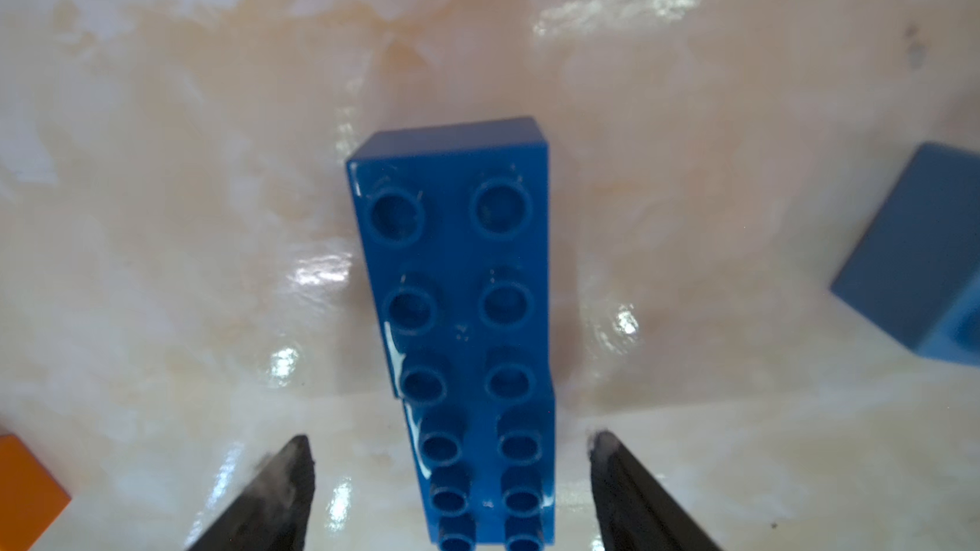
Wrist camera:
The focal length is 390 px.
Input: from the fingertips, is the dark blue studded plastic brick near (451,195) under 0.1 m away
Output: Yes.
